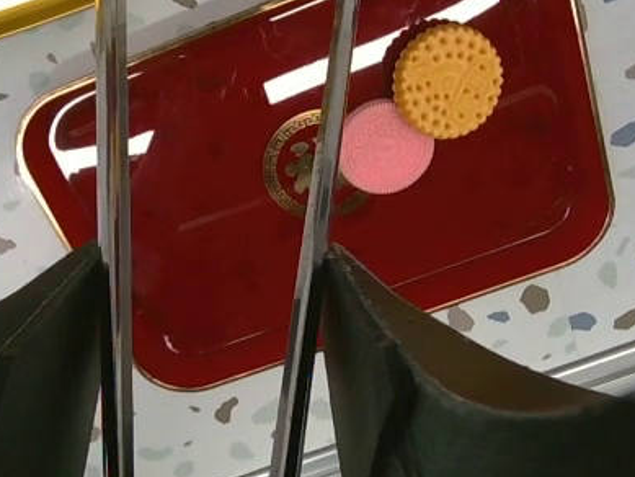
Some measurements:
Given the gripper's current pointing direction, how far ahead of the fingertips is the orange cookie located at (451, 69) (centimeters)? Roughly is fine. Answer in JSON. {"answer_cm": 12}
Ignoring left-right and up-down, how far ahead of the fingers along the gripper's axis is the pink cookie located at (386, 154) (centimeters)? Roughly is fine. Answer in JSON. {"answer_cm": 11}
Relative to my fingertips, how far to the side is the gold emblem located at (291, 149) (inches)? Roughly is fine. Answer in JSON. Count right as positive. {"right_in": 1}
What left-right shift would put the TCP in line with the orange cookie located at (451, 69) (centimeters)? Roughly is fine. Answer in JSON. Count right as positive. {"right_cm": 9}
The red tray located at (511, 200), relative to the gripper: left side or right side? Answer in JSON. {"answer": "right"}
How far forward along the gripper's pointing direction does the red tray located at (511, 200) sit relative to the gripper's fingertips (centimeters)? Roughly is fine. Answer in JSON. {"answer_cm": 10}
